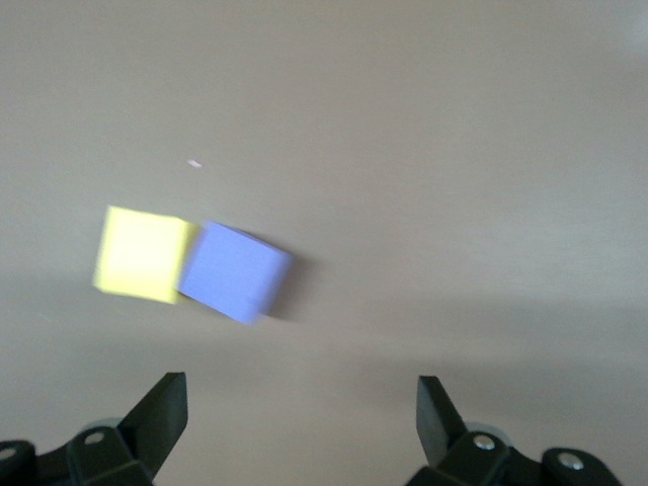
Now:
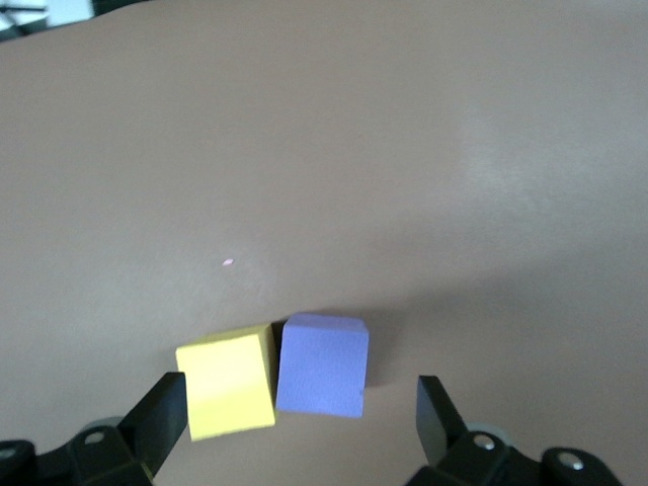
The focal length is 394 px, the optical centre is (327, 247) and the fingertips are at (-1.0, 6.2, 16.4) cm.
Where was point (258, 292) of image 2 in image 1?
[210, 197]
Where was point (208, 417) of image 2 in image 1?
[118, 277]
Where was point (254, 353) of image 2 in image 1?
[175, 236]
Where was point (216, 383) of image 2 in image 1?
[134, 249]
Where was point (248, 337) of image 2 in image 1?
[175, 220]
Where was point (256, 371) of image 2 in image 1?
[171, 251]
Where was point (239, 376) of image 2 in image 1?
[155, 250]
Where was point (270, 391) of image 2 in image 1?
[176, 273]
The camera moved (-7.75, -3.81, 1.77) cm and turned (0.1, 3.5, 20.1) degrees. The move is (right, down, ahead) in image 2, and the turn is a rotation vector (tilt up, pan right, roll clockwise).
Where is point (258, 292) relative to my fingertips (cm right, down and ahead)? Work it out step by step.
Same point in image 1: (210, 197)
Lens distortion: small
Corrected for the turn = (210, 197) rotated by (-0.1, -3.5, -20.1) degrees = (174, 245)
Shift in x = 174 - 258 = -84 px
Pixels from centre = 174 - 327 = -153 px
Depth = (focal length * move right - pixels from centre * move ahead) / shift = (394 * (-7.75) - (-153) * 1.77) / (-84) = (-3053.5 - (-270.81)) / (-84) = -2782.69 / (-84) = 33.1 cm
Right of the camera = (x - centre x) * depth / focal length = (258 - 327) * 33.1 / 394 = -5.8 cm
Down from the camera = (y - centre y) * depth / focal length = (292 - 247) * 33.1 / 394 = 3.8 cm
From the fingertips = (right, down, depth) - fingertips = (-5.8, 3.8, 33.1) - (-1.0, 6.2, 16.4) = (-4.8, -2.4, 16.7) cm
Between the fingers? no
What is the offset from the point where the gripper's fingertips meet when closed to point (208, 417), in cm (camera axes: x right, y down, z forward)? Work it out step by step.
Same point in image 1: (118, 277)
Lens distortion: small
Corrected for the turn = (118, 277) rotated by (-0.1, -3.5, -20.1) degrees = (111, 355)
Shift in x = 111 - 208 = -97 px
Pixels from centre = 111 - 327 = -216 px
Depth = (focal length * move right - pixels from centre * move ahead) / shift = (394 * (-7.75) - (-216) * 1.77) / (-97) = (-3053.5 - (-382.32)) / (-97) = -2671.18 / (-97) = 27.5 cm
Right of the camera ≈ -8.4 cm
Down from the camera ≈ 12.0 cm
From the fingertips = (right, down, depth) - fingertips = (-8.4, 12.0, 27.5) - (-1.0, 6.2, 16.4) = (-7.4, 5.8, 11.1) cm
Between the fingers? no
